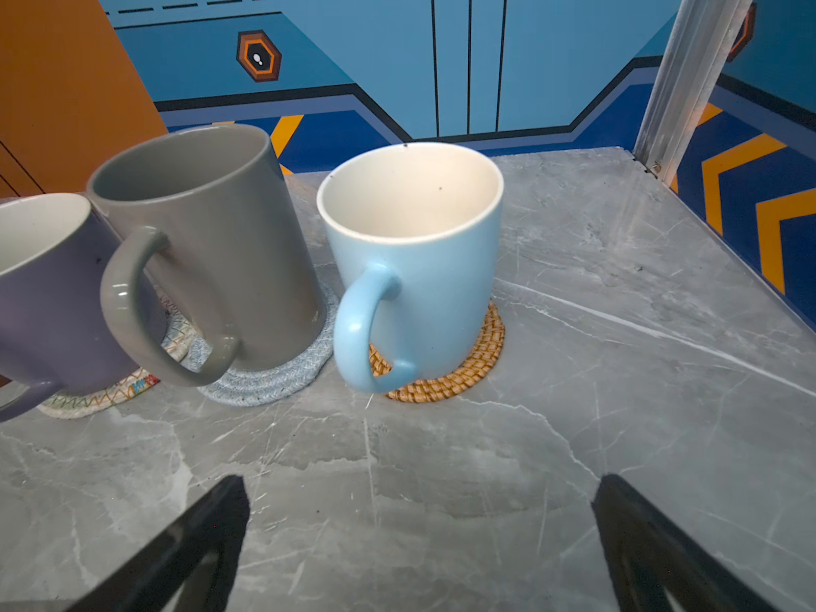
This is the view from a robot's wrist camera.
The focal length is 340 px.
Operator: How far are the pincers' tips from the light blue cup at (412, 200)?
Robot: Roughly 141 mm.
Operator: lateral/vertical alignment correction for the grey cup at (194, 198)
Robot: Left 94 mm, up 57 mm.
Operator: How far ahead, along the approach direction, is the grey cup at (194, 198) from the gripper fingers?
Robot: Roughly 84 mm.
Operator: Would you say the brown disc coaster at (435, 389) is less than 200 mm from the gripper's fingertips? (yes/no)
Robot: Yes.
